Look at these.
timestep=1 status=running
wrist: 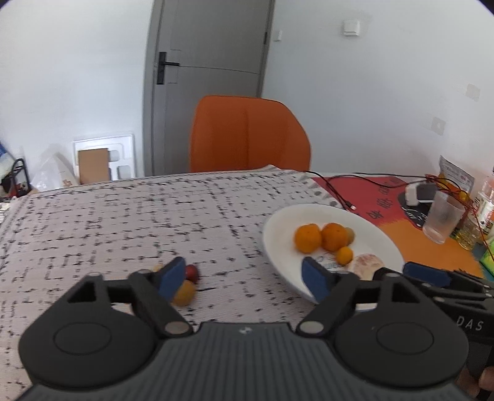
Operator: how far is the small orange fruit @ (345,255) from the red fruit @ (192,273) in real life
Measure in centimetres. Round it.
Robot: About 20 centimeters.
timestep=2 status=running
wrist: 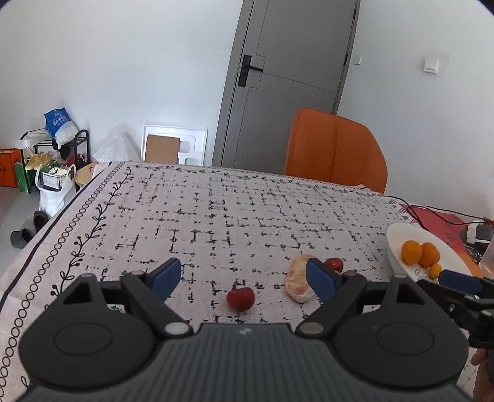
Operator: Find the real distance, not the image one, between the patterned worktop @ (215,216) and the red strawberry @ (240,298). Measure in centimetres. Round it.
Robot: About 15 centimeters.
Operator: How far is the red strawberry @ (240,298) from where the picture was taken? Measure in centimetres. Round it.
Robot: About 19 centimeters.
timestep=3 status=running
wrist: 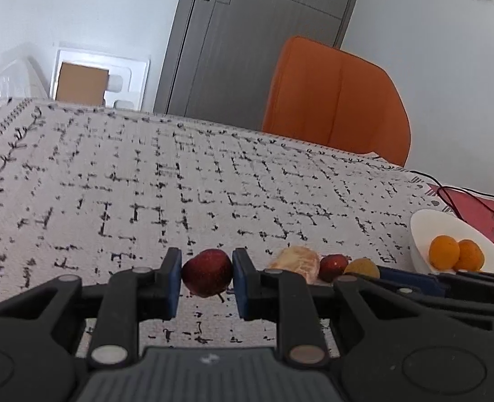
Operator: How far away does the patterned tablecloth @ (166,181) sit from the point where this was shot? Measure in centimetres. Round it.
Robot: About 32 centimeters.
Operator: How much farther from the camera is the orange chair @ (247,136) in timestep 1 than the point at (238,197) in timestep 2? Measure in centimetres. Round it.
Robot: 42 centimeters.
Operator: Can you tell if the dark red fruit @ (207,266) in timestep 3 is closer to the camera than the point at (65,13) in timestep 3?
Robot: Yep.
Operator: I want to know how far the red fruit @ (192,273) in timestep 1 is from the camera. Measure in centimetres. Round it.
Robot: About 23 centimeters.
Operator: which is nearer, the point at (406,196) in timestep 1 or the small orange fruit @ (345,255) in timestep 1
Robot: The small orange fruit @ (345,255) in timestep 1.
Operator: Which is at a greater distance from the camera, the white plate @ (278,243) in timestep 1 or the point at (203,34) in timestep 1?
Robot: The point at (203,34) in timestep 1.
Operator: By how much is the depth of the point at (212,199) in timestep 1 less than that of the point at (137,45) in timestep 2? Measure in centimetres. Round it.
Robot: 76 centimeters.
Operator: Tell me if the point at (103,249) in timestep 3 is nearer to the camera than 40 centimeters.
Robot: Yep.
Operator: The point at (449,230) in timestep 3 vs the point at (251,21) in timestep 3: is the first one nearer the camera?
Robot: Yep.
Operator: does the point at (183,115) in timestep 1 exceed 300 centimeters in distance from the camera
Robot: Nope.
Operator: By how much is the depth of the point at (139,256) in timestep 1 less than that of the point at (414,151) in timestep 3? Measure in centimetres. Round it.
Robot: 92 centimeters.
